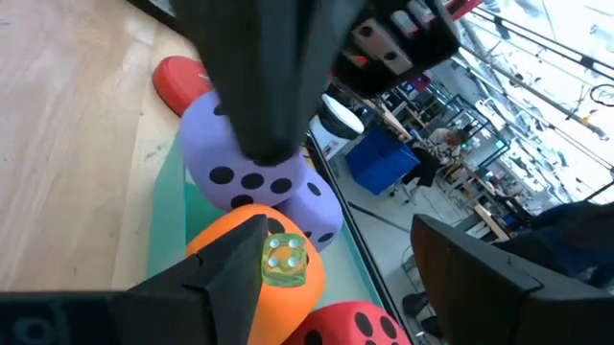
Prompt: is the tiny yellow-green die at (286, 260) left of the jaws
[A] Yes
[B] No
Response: [A] Yes

